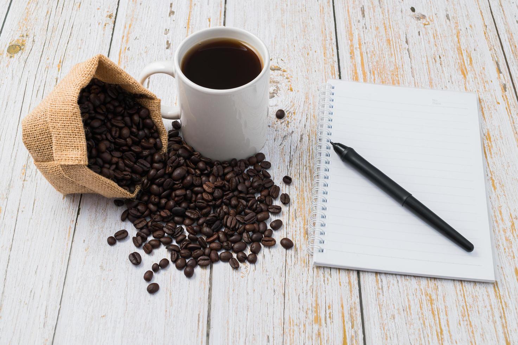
Question: How far from the camera would you say the spiral notebook at (412, 162) is? Report lengths in cm.
Answer: 58.1 centimeters.

Question: Estimate the camera's range to the pile of coffee beans at (204, 208). Report lengths in cm.
Answer: 54.7 centimeters.

Question: How far into the scene is the black pen at (400, 194), counting from the camera? Report lengths in cm.
Answer: 55.2 centimeters.

Question: For the burlap sack at (68, 131) and point (152, 30), which is farther from the camera?
Answer: Point (152, 30).

Question: Tell which is farther away: point (436, 79) or the white coffee mug at (219, 107).
Answer: Point (436, 79).

Question: distance camera point (10, 19)
Report lengths in cm.
Answer: 66.5 centimeters.

Question: So how far away from us is point (19, 262) in this picture? Report lengths in cm.
Answer: 53.9 centimeters.

